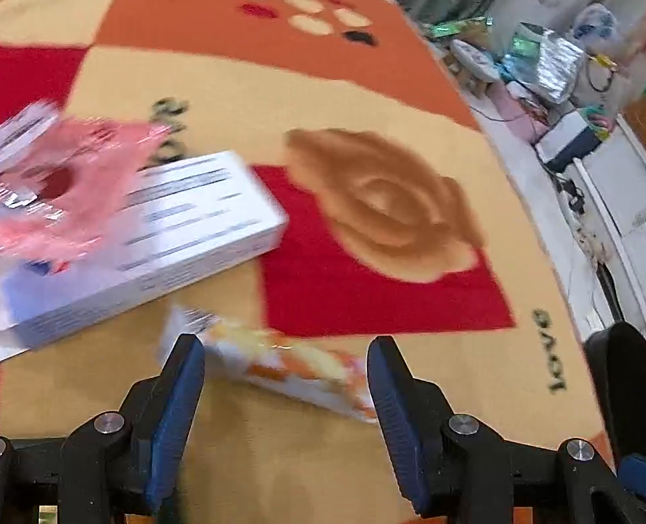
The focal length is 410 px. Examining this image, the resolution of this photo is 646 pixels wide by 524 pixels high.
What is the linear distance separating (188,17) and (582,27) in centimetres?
219.6

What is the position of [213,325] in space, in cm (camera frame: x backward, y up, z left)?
(-13.1, -2.1, 3.5)

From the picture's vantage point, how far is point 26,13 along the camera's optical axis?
0.186 metres

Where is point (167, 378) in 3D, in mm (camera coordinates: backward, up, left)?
(-91, -28, 37)

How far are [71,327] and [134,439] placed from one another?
0.070 m

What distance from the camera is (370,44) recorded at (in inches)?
13.41

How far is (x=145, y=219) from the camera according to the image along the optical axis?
13.7 centimetres

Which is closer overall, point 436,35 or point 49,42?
point 49,42

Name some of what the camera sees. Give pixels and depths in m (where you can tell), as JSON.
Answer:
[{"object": "white box", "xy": [157, 247], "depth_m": 0.134}, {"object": "crumpled pink wrapper", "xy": [57, 187], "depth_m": 0.109}, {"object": "orange-and-white snack wrapper", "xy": [284, 370], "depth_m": 0.133}, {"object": "patterned blanket", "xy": [391, 93], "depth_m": 0.303}, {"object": "dark green packet", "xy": [47, 515]}]

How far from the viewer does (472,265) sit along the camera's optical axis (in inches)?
9.31

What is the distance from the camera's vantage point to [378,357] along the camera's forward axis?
10.9 centimetres

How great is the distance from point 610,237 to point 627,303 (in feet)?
0.924

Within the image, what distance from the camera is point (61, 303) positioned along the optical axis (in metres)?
0.111

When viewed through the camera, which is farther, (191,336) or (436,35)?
(436,35)

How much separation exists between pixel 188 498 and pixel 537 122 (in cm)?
202.2

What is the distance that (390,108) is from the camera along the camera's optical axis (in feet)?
0.945

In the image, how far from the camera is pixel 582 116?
1.546 metres
